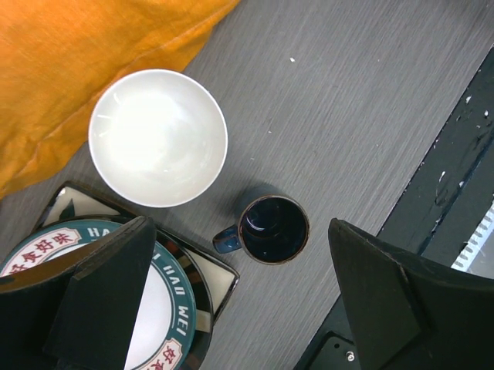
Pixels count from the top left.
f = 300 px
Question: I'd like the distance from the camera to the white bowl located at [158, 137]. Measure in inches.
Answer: Around 12.1 in

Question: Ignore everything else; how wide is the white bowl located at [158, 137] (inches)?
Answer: Around 4.6 in

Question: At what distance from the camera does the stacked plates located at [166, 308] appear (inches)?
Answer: Around 12.5 in

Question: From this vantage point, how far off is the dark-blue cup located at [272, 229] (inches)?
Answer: Around 12.6 in

